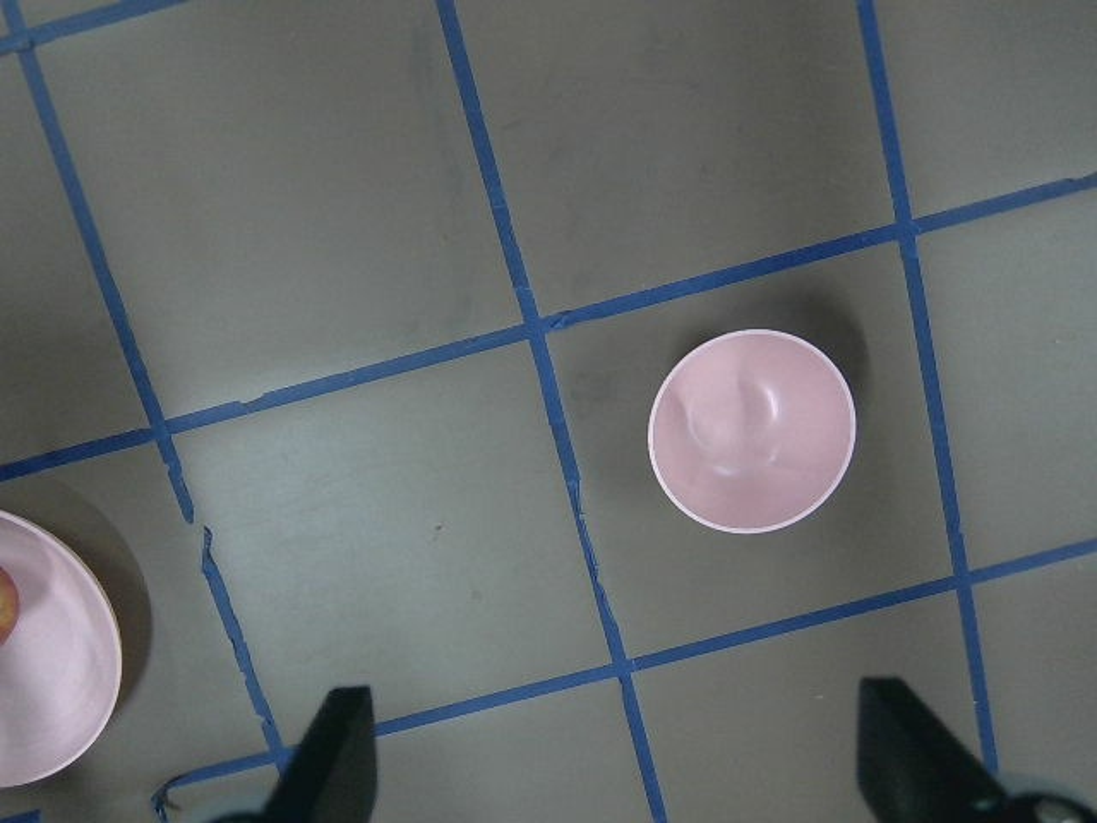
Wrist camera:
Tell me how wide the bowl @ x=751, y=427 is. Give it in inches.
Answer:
4.7 inches or so.
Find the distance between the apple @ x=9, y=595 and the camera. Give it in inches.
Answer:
I'd say 19.8 inches.
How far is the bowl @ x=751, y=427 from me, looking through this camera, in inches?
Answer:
The bowl @ x=751, y=427 sits about 20.0 inches away.
